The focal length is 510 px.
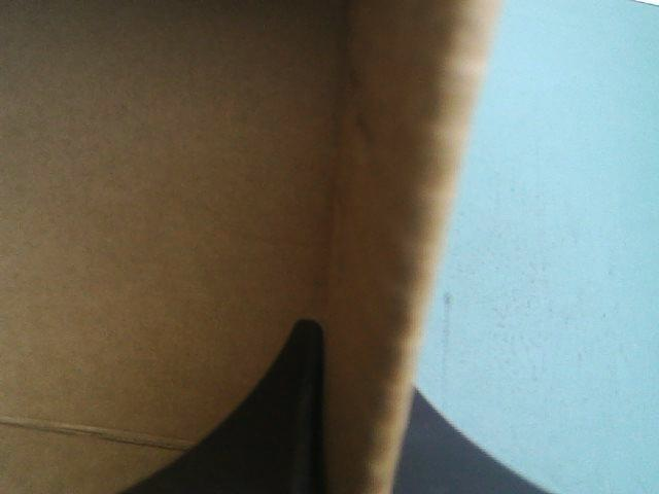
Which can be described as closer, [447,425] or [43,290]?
[447,425]

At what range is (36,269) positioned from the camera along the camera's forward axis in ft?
0.543

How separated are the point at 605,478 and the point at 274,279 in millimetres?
342

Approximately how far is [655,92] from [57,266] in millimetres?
558

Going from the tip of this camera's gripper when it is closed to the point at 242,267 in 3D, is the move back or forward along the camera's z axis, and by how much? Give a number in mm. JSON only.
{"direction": "forward", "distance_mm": 43}

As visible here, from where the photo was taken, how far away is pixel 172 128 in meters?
0.152

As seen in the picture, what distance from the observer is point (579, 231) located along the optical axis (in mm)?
438

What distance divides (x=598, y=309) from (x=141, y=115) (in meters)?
0.395

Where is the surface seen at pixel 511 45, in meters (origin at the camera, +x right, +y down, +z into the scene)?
(0.178, -0.173, 0.499)

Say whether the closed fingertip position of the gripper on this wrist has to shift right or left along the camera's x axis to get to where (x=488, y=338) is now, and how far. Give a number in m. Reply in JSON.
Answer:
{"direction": "right", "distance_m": 0.122}

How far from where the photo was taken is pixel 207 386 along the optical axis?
0.587ft

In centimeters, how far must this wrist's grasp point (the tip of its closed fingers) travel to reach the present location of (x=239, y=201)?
6.1

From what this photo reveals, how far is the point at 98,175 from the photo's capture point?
0.156 metres

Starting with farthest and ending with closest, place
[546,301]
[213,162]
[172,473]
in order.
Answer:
[546,301] > [213,162] > [172,473]

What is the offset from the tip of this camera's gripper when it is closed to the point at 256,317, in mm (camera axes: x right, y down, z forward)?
(-25, 0, 48)

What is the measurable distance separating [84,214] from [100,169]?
0.016m

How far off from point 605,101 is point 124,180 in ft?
1.590

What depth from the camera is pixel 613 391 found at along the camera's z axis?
0.395 metres

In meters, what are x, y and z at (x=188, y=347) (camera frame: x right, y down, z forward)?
(-0.047, 0.042, 0.174)

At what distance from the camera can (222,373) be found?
177 mm

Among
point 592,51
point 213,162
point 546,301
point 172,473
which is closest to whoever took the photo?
point 172,473

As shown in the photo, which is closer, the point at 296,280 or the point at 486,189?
the point at 296,280

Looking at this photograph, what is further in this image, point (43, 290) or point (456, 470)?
point (43, 290)

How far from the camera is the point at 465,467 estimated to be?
66 mm

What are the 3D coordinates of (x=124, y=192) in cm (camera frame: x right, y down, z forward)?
(-6.3, -0.9, 15.8)

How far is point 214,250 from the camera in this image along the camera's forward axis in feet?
0.537

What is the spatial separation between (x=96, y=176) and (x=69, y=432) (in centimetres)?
9.6
